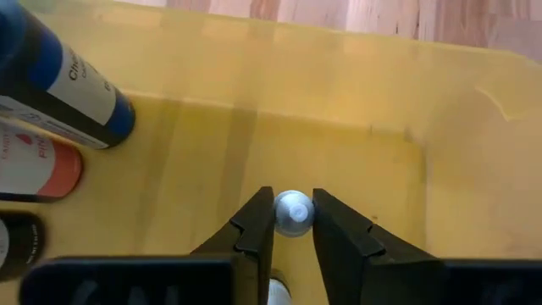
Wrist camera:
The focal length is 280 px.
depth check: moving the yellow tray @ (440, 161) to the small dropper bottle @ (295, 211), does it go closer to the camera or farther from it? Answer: Closer
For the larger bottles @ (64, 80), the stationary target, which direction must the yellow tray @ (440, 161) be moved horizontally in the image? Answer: Left
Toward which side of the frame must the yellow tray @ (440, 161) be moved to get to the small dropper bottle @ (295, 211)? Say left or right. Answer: Left
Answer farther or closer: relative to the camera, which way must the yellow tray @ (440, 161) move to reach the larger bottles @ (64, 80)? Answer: Closer
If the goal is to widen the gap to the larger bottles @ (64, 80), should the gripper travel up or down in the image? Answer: Down
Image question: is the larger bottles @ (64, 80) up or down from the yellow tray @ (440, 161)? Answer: Up
